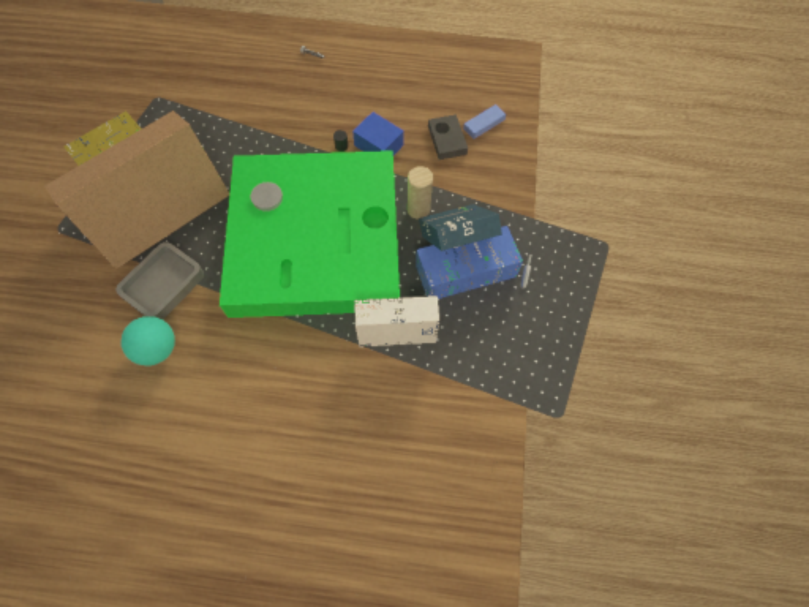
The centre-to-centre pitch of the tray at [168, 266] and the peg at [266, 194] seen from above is 17 cm.
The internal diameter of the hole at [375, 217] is 3 cm.
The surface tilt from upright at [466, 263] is 90 deg.
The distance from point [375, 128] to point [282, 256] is 23 cm.
